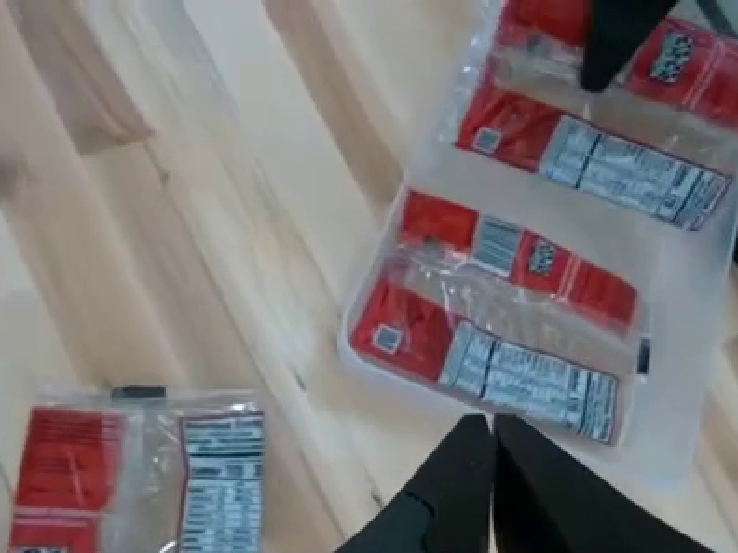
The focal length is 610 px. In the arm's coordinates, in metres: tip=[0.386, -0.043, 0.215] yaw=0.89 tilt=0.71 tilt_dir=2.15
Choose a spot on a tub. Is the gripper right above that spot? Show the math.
Tub: at (671, 419)
Going straight down, the gripper lands at: (347, 499)
Offset right in the picture: about 0.201 m
Offset up in the picture: about 0.050 m
Picture right, in the arm's axes = (cos(yaw), sin(yaw)) = (cos(0.89), sin(0.89)) = (0.629, 0.777)
Picture up, in the arm's axes = (-sin(yaw), cos(yaw)) = (-0.777, 0.629)
Move = offset right * picture right + offset up * picture up = 0.201 * (0.629, 0.777) + 0.050 * (-0.777, 0.629) = (0.088, 0.188) m
Target = tip + move = (0.386, -0.043) + (0.088, 0.188) = (0.474, 0.145) m
Distance to move = sqrt(0.088^2 + 0.188^2) = 0.208 m
Lined up (within 0.02 m)? 0.208 >= 0.02, so no
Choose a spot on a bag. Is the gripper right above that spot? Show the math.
Bag: at (504, 326)
Going straight down, the gripper lands at: (347, 499)
Offset right in the picture: about 0.086 m
Offset up in the picture: about 0.098 m
Picture right, in the arm's axes = (cos(yaw), sin(yaw)) = (cos(0.89), sin(0.89)) = (0.629, 0.777)
Picture up, in the arm's axes = (-sin(yaw), cos(yaw)) = (-0.777, 0.629)
Move = offset right * picture right + offset up * picture up = 0.086 * (0.629, 0.777) + 0.098 * (-0.777, 0.629) = (-0.022, 0.128) m
Target = tip + move = (0.386, -0.043) + (-0.022, 0.128) = (0.364, 0.085) m
Distance to move = sqrt((-0.022)^2 + 0.128^2) = 0.130 m
Lined up (within 0.02 m)? 0.130 >= 0.02, so no
